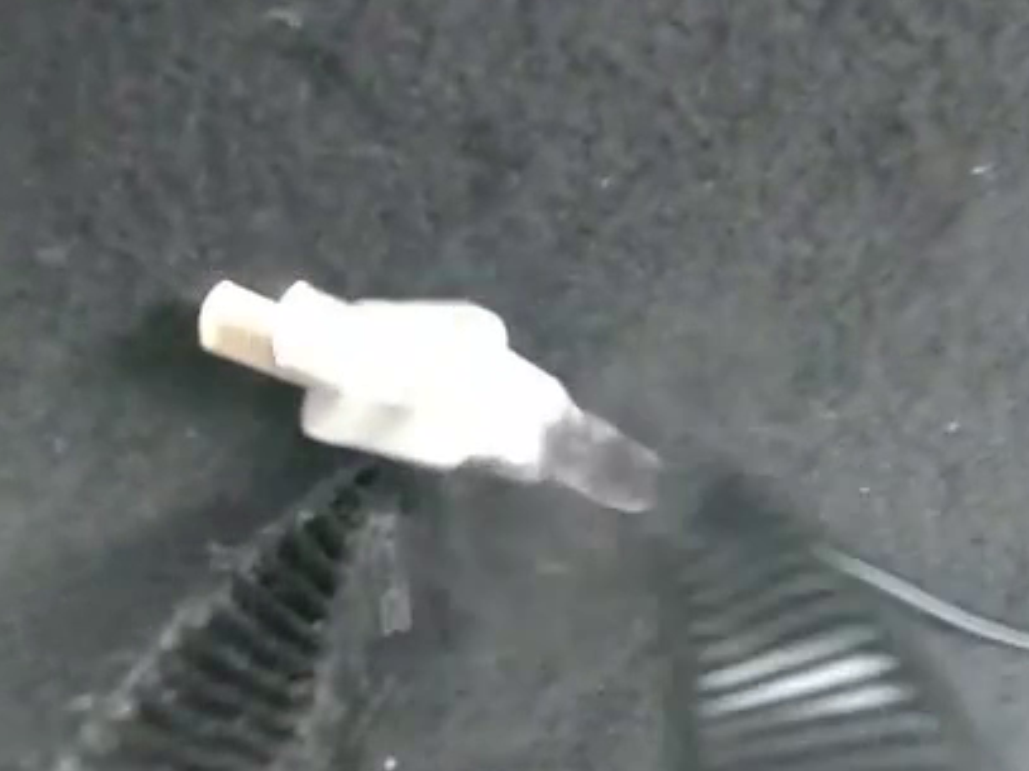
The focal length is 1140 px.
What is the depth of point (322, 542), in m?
0.110
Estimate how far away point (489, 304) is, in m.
0.124
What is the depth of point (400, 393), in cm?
10.8
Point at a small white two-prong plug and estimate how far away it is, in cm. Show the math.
Pixel: (405, 382)
Edge pixels: (415, 462), (451, 302)
Span in pixels = √((451 - 415)² + (462 - 302)²) = 164 px
Real span ≈ 1.6 cm
Distance = focal length · real span / span in pixels = 1140 · 1.6 / 164 = 11.1 cm
